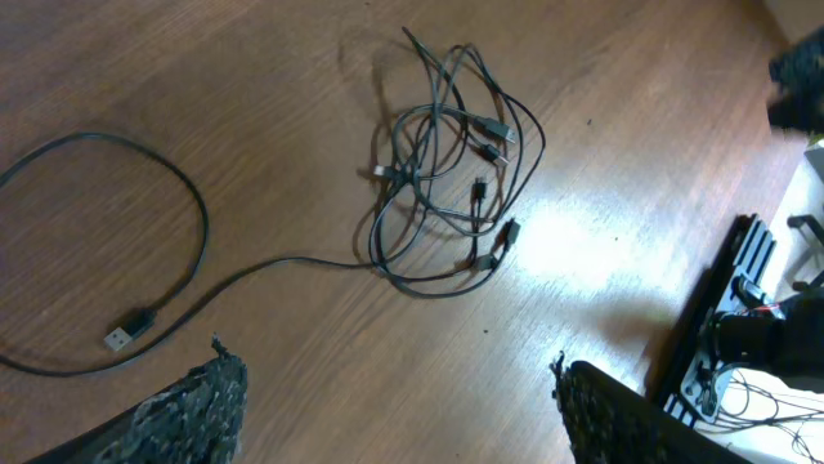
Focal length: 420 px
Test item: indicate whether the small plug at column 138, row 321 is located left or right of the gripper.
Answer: left
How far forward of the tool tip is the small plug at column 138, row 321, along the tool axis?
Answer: approximately 171 mm
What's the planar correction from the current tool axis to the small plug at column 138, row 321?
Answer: left: 200 mm, down: 119 mm
